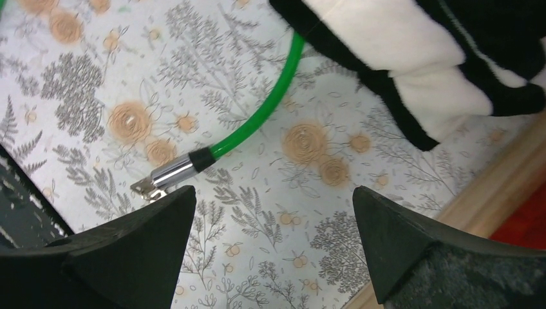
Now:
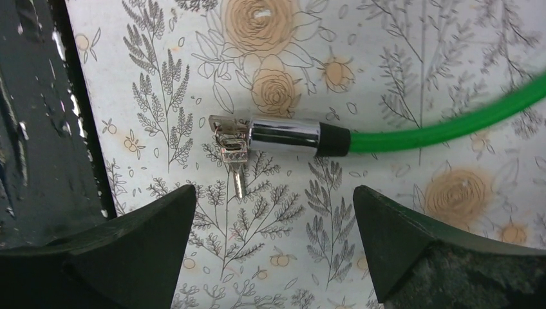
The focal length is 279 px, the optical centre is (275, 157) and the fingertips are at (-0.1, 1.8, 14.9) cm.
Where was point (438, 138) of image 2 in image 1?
[261, 118]
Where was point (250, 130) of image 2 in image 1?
[154, 181]
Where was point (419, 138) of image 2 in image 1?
[250, 125]
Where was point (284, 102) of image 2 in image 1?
[169, 155]
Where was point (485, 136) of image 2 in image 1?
[290, 101]
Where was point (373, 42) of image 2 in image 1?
[193, 97]
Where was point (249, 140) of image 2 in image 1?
[157, 186]
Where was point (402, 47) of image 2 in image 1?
[209, 89]
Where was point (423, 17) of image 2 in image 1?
[209, 69]
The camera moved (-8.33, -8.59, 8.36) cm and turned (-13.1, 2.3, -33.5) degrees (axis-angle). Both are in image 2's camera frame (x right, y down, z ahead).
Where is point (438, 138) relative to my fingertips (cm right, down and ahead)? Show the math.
Same point in image 1: (261, 118)
Lens distortion: small
With the camera's turn undone = (261, 118) rotated by (13.1, -2.3, 33.5) degrees = (293, 49)
Parallax in x = 293 − 438 = -145 px
Pixels from centre = 293 − 275 = 18 px
Depth = (focal length × move right − pixels from centre × move ahead) / parallax = (279 × (-8.33) − 18 × 8.36) / (-145) = (-2324.07 − 150.48) / (-145) = -2474.55 / (-145) = 17.1 cm
Right of the camera = (x − centre x) × depth / focal length = (438 − 275) × 17.1 / 279 = 10.0 cm
Down from the camera = (y − centre y) × depth / focal length = (138 − 157) × 17.1 / 279 = -1.2 cm
From the fingertips = (right, down, depth) − fingertips = (10.0, -1.2, 17.1) − (-0.1, 1.8, 14.9) = (10.1, -3.0, 2.2) cm
Would closing now pinch that exact spot? no
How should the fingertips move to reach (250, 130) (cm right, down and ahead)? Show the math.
Same point in image 1: (154, 181)
Lens distortion: small
With the camera's turn undone = (154, 181) rotated by (13.1, -2.3, 33.5) degrees = (162, 42)
Parallax in x = 162 − 250 = -88 px
Pixels from centre = 162 − 275 = -113 px
Depth = (focal length × move right − pixels from centre × move ahead) / parallax = (279 × (-8.33) − (-113) × 8.36) / (-88) = (-2324.07 − (-944.68)) / (-88) = -1379.39 / (-88) = 15.7 cm
Right of the camera = (x − centre x) × depth / focal length = (250 − 275) × 15.7 / 279 = -1.4 cm
Down from the camera = (y − centre y) × depth / focal length = (130 − 157) × 15.7 / 279 = -1.5 cm
From the fingertips = (right, down, depth) − fingertips = (-1.4, -1.5, 15.7) − (-0.1, 1.8, 14.9) = (-1.3, -3.3, 0.8) cm
Would closing now pinch that exact spot? no
